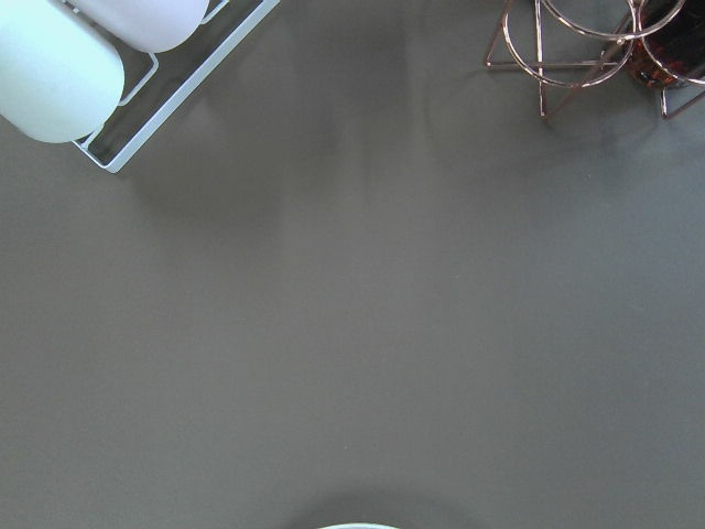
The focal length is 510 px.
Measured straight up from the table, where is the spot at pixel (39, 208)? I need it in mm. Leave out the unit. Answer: 0
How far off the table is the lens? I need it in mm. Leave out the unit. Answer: 371
